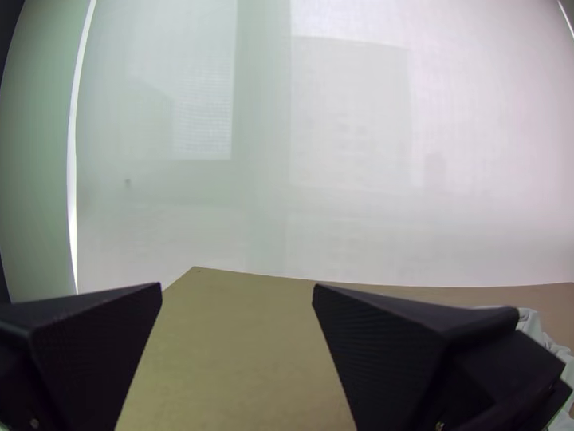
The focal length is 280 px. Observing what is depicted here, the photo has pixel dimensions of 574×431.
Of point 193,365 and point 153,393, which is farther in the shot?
point 193,365

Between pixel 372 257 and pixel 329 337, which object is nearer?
pixel 329 337

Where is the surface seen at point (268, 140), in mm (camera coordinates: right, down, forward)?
(-36, -156, 564)

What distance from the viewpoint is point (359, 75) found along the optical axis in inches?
21.12

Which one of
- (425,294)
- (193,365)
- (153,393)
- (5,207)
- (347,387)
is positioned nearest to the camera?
(347,387)

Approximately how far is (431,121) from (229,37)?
49.7cm

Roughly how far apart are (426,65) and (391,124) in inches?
7.63

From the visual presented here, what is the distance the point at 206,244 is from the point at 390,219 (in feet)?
1.345

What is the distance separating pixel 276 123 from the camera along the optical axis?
0.558 meters

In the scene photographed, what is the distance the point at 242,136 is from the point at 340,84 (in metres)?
0.242

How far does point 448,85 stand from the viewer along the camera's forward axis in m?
0.524

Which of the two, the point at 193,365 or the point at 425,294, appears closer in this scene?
the point at 193,365

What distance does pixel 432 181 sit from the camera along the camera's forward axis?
1.827ft

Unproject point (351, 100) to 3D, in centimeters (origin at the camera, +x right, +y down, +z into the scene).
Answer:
(14.5, -24.2, 54.6)

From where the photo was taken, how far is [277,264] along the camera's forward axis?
592 mm

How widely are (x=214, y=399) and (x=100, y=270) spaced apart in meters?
0.606

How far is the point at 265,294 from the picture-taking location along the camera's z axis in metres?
0.482

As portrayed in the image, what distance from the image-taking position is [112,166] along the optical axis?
589 mm

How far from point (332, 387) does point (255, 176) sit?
0.434 metres

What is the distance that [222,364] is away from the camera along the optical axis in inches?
10.91

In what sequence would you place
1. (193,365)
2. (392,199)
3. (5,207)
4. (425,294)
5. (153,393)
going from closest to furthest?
(153,393) → (193,365) → (425,294) → (392,199) → (5,207)

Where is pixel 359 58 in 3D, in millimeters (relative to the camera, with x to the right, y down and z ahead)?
(177, -345, 530)

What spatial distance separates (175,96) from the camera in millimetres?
560
